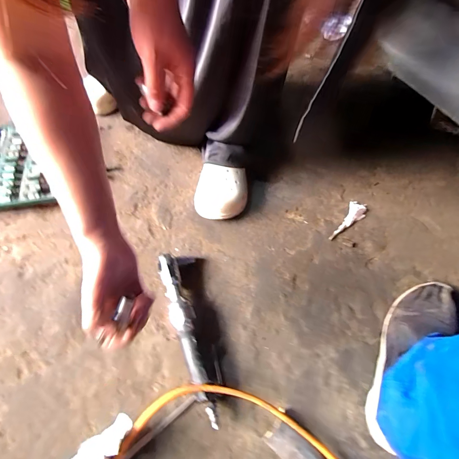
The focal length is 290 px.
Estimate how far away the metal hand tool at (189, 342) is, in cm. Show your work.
Edge pixels: (174, 256), (214, 429)
Physical size across the line of sight ≈ 29.7 cm
Apparent size = √((214 − 174)² + (429 − 256)²) = 178 px
Distance = focal length × physical size ÷ apparent size = 290 × 29.7 ÷ 178 = 48.4 cm
